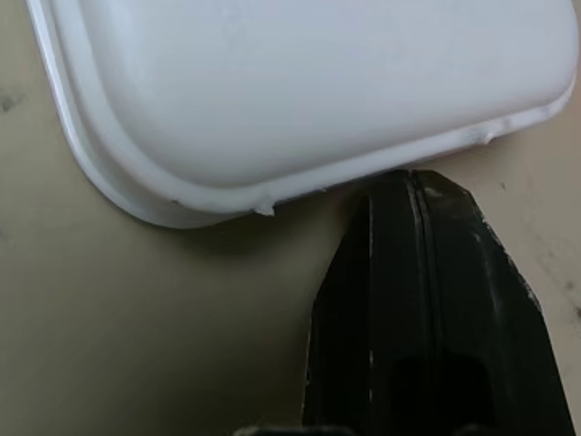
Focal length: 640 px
### How far from the camera would you say pixel 567,25 is in cm?
10.8

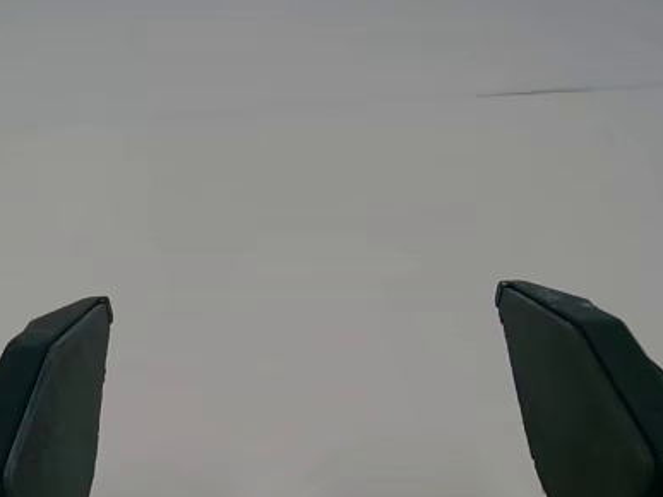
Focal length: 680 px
### How far from the camera would you say pixel 26,309 is in cm?
27.9

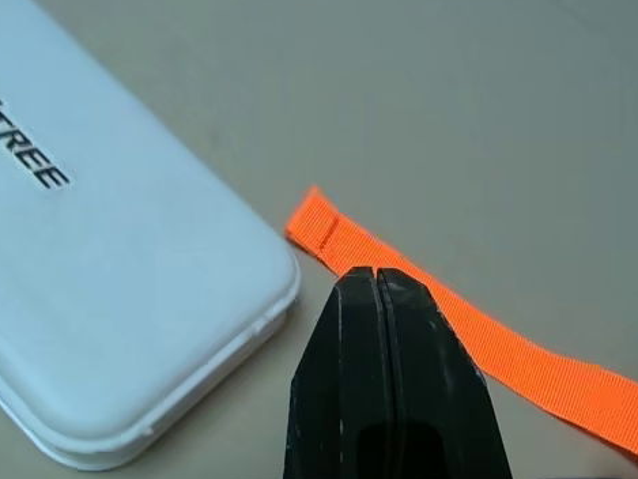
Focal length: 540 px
### How far from the camera would you say pixel 535,298 is in cm?
22.7

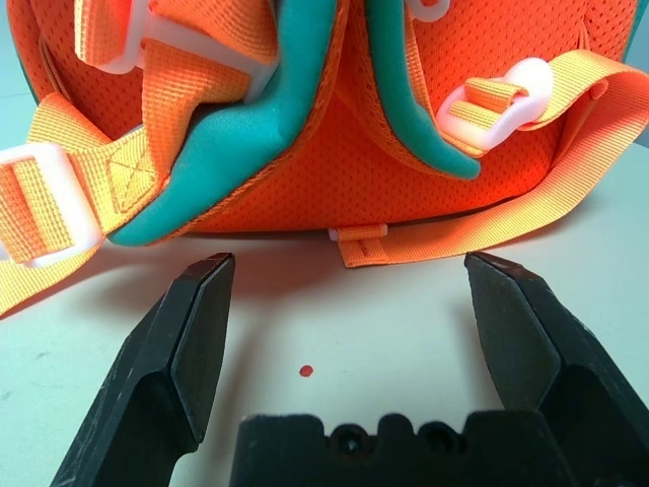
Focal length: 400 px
### How far from the camera would you say pixel 300,214 is in cm?
16.2

